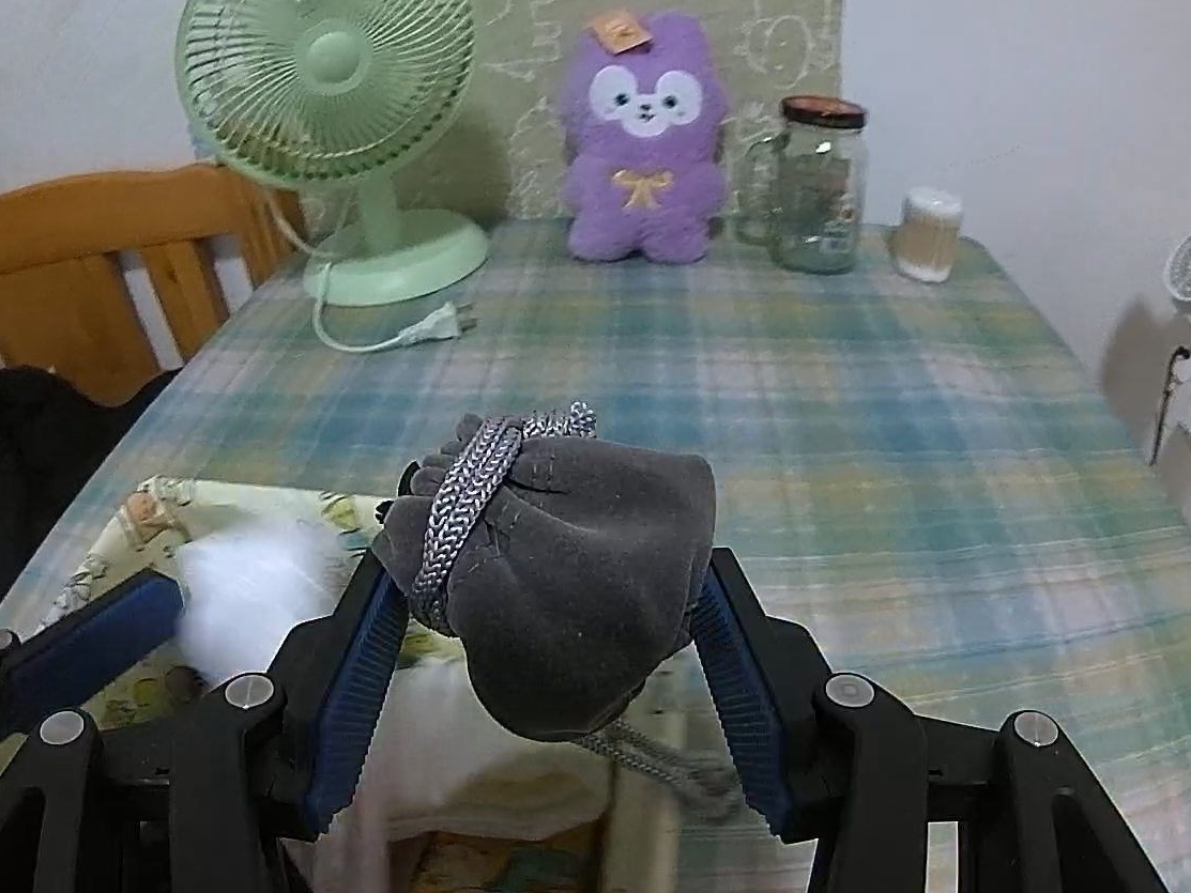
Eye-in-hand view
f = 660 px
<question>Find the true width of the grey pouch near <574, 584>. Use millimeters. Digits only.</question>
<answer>37</answer>
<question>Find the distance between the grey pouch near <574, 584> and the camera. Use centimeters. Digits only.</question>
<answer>9.7</answer>
